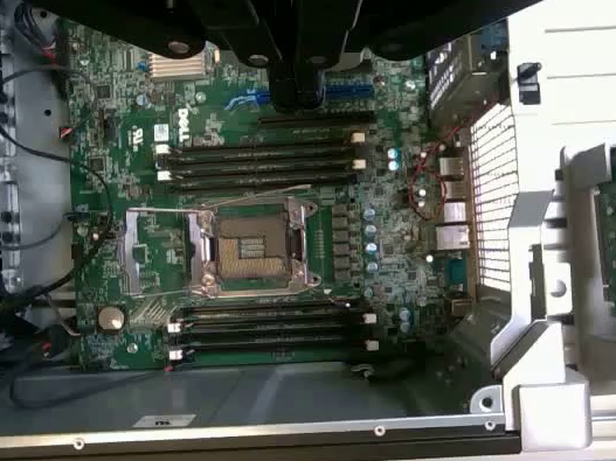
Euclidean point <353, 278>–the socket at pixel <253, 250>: 8 centimetres
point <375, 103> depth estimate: 36 centimetres
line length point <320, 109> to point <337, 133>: 2 centimetres
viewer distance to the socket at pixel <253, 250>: 36 centimetres
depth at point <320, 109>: 36 centimetres
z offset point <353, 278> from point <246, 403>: 8 centimetres
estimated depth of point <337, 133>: 36 centimetres
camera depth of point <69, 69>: 38 centimetres
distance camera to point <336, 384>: 30 centimetres
